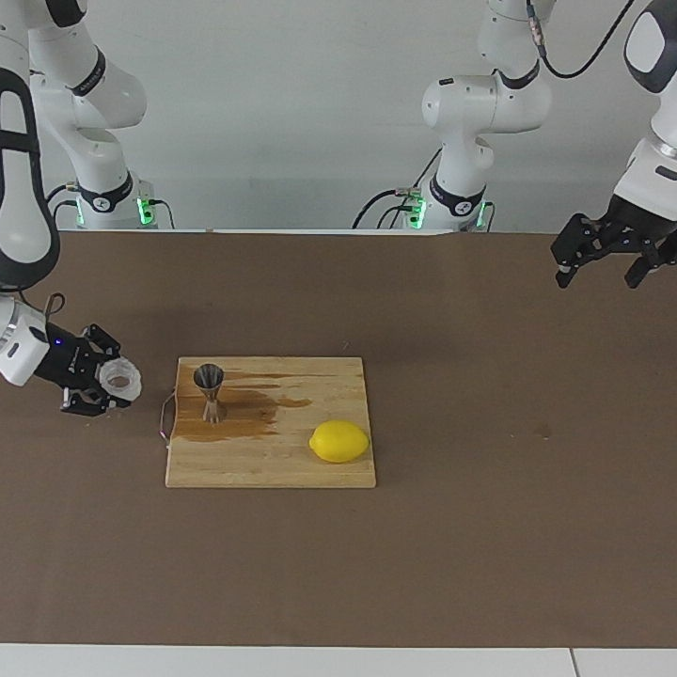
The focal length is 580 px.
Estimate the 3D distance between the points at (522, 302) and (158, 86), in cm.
114.9
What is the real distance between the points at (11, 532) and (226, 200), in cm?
137.2
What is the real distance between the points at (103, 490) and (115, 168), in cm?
69.9
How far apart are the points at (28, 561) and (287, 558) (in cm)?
37.7
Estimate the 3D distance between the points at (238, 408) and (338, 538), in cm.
26.3
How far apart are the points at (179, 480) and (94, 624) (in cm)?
22.6
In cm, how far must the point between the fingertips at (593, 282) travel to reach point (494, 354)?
34.2
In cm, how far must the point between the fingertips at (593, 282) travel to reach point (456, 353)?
35.6
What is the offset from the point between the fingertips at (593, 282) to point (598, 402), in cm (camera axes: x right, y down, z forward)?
16.0, 18.4, 27.2
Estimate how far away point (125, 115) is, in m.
1.108
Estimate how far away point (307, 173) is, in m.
1.906
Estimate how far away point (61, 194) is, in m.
1.392
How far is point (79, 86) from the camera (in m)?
1.047
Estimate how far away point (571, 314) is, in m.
1.120
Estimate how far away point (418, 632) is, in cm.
79.0
